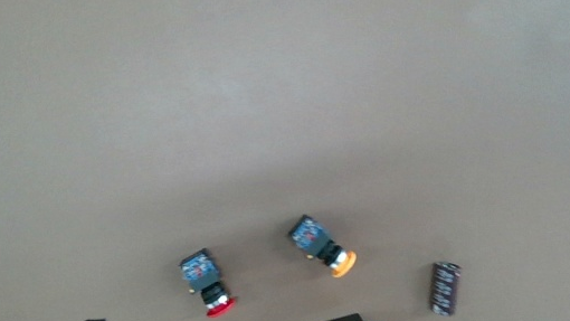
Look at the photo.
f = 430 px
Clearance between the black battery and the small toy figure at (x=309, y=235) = 0.11m
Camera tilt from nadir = 7 deg
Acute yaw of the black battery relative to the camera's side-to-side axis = 85 deg
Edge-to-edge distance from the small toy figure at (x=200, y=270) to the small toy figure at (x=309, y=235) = 0.09m
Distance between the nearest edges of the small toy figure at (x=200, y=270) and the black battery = 0.25m
